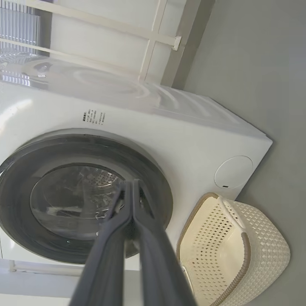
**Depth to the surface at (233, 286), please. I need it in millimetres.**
419

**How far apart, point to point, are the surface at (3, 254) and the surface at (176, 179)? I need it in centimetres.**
58.9

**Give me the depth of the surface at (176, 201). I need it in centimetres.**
59.5

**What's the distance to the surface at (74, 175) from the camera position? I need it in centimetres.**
51.2

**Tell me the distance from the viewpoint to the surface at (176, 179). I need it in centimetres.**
55.4

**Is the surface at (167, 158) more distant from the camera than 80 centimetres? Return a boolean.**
false

